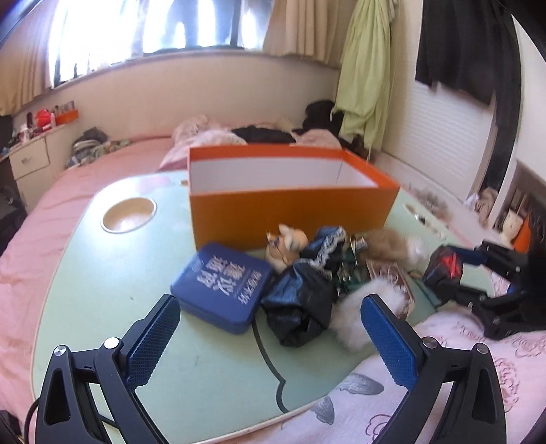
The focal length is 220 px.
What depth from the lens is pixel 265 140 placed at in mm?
874

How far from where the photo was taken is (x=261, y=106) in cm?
131.4

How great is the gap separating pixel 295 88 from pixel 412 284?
1485 mm

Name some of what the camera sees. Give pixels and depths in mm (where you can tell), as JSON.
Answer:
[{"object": "small figurine", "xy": [286, 245], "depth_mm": 167}, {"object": "black bag", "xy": [298, 305], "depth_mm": 117}, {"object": "open orange box", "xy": [290, 208], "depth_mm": 189}, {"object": "green table", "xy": [94, 293], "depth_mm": 128}, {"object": "blue tin", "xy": [221, 285]}]

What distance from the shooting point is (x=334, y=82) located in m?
1.33

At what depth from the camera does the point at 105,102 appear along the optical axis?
0.91 m

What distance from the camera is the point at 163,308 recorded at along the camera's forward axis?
8.4 cm

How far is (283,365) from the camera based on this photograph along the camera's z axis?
0.367 feet

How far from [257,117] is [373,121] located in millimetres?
748

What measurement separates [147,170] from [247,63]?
916 mm

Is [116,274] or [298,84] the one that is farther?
[298,84]

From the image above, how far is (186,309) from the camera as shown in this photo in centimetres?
13.3

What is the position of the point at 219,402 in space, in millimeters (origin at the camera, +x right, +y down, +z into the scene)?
(-29, 98, 87)

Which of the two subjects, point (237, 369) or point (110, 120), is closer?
point (237, 369)

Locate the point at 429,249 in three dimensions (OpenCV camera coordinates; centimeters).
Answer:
(20.5, 3.2, 23.2)

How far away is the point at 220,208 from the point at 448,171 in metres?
1.03

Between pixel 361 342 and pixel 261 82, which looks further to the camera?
pixel 261 82

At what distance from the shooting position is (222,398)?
9.0cm
